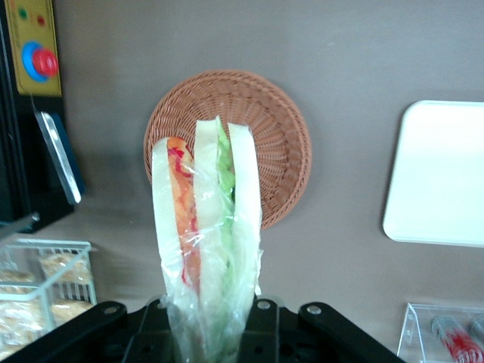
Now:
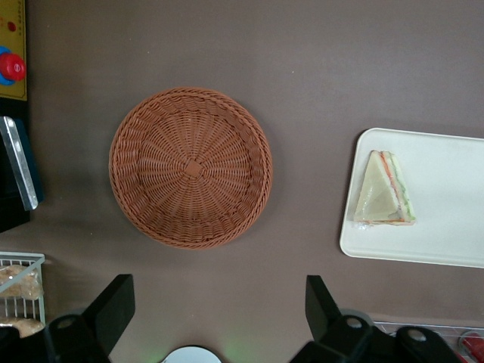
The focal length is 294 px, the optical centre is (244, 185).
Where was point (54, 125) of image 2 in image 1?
[89, 118]
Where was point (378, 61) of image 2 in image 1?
[429, 23]
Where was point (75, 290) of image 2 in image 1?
[120, 275]
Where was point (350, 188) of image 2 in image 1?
[395, 168]
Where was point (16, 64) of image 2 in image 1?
[48, 60]
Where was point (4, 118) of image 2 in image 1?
[42, 114]
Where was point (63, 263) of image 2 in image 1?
[107, 250]
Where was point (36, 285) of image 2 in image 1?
[86, 271]
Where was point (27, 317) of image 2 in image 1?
[81, 299]
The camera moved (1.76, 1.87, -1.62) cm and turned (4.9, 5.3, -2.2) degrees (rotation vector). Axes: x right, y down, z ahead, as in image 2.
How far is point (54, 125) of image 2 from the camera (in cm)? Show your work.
Match in image 1: (89, 118)
Lens distortion: small
Corrected for the turn = (89, 118) rotated by (-4.9, -5.3, 2.2) degrees = (58, 134)
Disparity in y = 134 − 125 = 9 px, too small to triangulate
Estimated depth ≈ 55.2 cm
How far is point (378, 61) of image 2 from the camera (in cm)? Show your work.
Match in image 1: (429, 23)
Lens distortion: small
Corrected for the turn = (429, 23) rotated by (-4.9, -5.3, 2.2) degrees = (392, 67)
Disparity in x = 392 − 378 = 14 px
Pixels from centre = 392 − 244 = 148 px
Depth = (focal length × move right − pixels from centre × move ahead) ÷ disparity = (294 × 1.76 − 148 × (-1.62)) ÷ 14 = (517.44 − (-239.76)) ÷ 14 = 757.2 ÷ 14 = 54.1 cm
